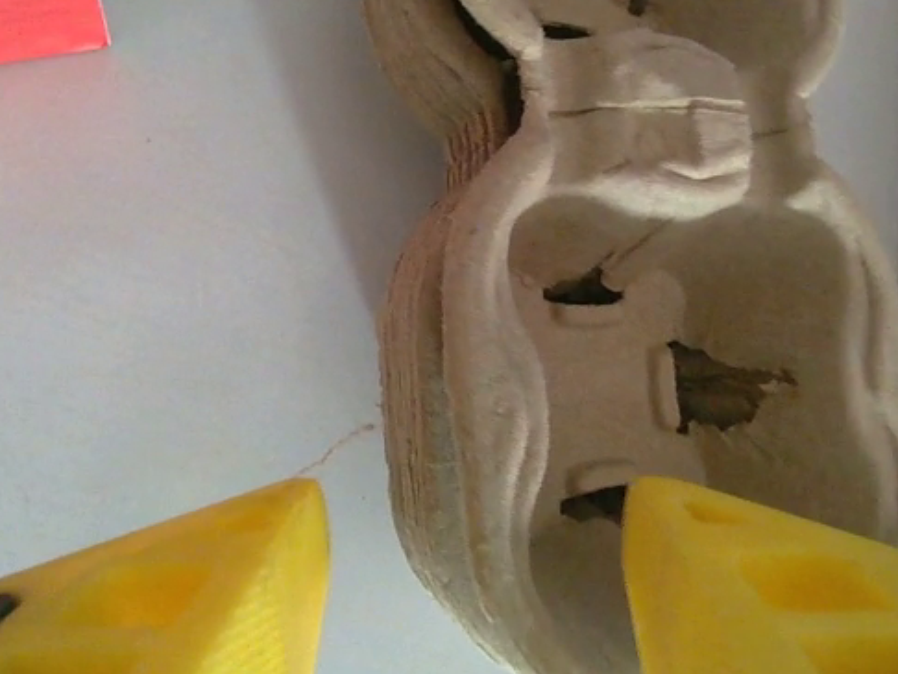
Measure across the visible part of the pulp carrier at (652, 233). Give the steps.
Physical size ≈ 9.9 cm
Edges: (401, 253), (862, 218)
Size in pixels = √((862 - 401)² + (253 - 218)²) = 462 px
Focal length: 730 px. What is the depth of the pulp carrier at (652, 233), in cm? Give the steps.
Distance = focal length × physical size / size in pixels = 730 × 9.9 / 462 = 15.6 cm
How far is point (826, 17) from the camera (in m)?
0.164
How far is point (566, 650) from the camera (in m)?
0.111
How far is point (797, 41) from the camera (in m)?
0.164
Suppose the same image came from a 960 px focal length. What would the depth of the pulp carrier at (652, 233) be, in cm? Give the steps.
Distance = focal length × physical size / size in pixels = 960 × 9.9 / 462 = 20.6 cm
